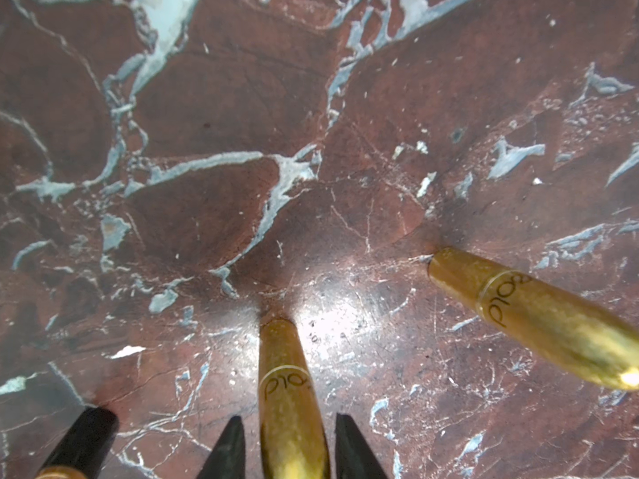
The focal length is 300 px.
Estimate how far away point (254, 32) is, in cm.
10.4
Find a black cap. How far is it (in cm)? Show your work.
Pixel: (80, 451)
Edge pixels: (65, 434), (107, 453)
Span in the image = √((107 - 65)² + (453 - 434)²) = 46 px
Actual span ≈ 1.8 cm
Distance = focal length · actual span / span in the image = 300 · 1.8 / 46 = 11.7 cm
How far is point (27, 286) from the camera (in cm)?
11.8
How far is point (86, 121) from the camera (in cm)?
10.5
